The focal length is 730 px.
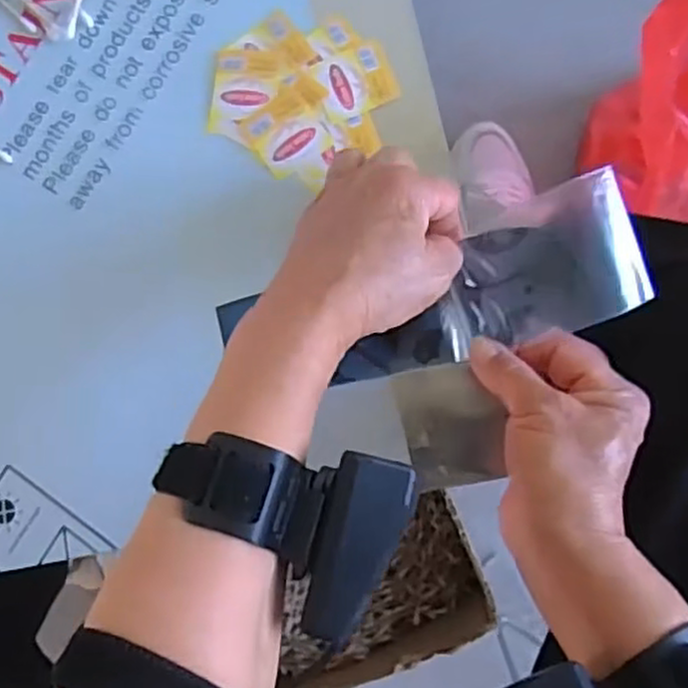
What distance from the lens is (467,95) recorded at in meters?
0.884

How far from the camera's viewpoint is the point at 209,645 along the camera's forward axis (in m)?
0.253

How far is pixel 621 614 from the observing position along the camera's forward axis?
11.86 inches

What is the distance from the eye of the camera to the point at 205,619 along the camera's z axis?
0.841 feet

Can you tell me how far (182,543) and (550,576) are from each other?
16.0 cm

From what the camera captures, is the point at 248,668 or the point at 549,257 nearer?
the point at 248,668

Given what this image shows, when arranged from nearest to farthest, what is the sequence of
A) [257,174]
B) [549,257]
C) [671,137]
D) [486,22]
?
[549,257]
[257,174]
[671,137]
[486,22]

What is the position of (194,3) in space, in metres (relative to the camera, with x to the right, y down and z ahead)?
(-0.091, -0.207, 0.433)

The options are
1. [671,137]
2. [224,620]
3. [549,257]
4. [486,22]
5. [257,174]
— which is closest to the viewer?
[224,620]

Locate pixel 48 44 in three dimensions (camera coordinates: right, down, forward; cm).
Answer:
(-18.4, -18.7, 43.8)

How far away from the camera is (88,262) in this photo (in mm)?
420

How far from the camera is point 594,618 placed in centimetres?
30.8

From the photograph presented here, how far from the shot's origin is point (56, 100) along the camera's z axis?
434 mm

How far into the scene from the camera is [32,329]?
42.2 cm

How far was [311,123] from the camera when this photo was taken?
419mm

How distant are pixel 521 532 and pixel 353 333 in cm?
11.6

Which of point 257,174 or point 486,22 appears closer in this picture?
point 257,174

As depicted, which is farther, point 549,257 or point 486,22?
point 486,22

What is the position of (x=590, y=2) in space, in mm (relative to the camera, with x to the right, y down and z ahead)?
(309, -430, 937)

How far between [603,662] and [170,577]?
7.08 inches

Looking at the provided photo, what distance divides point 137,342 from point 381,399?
0.474ft

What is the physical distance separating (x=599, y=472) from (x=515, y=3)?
78.9 centimetres

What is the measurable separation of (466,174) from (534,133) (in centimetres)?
12.3
